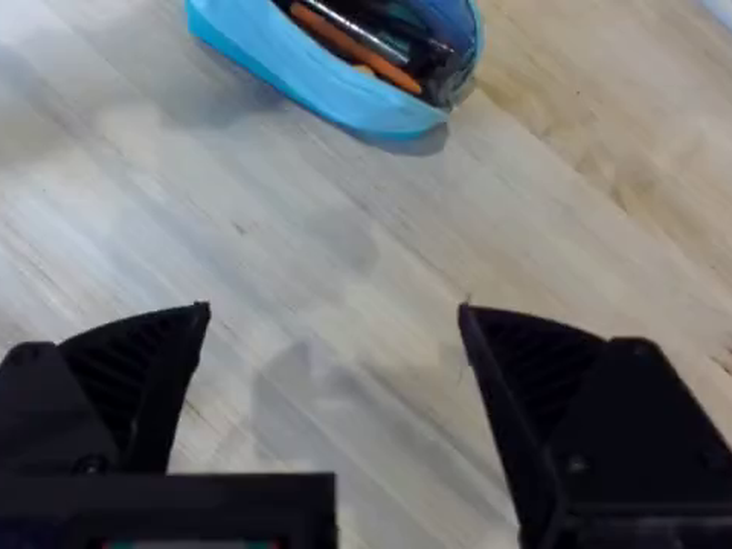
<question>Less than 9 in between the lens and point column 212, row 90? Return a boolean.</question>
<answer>False</answer>
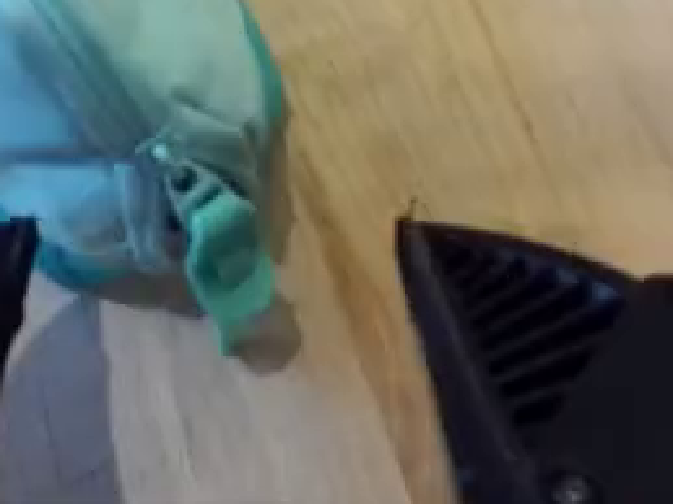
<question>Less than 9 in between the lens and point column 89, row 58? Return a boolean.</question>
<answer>True</answer>
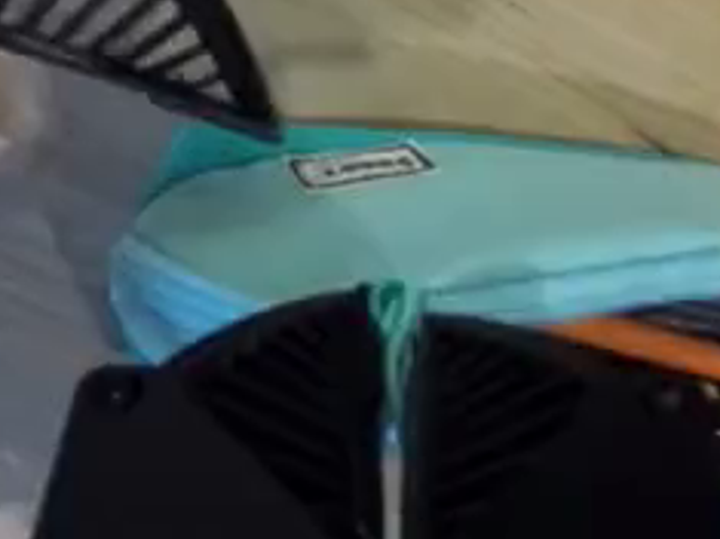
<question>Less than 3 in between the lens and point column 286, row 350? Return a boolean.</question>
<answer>False</answer>
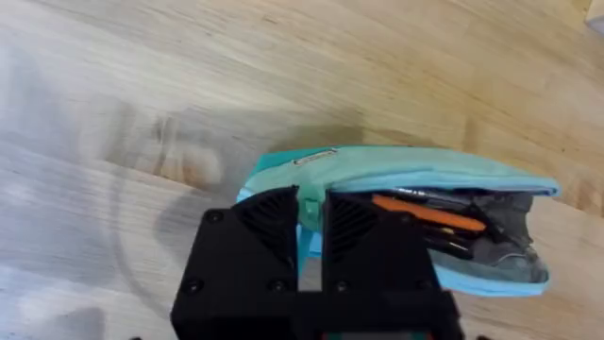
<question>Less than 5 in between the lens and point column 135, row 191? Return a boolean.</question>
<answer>False</answer>
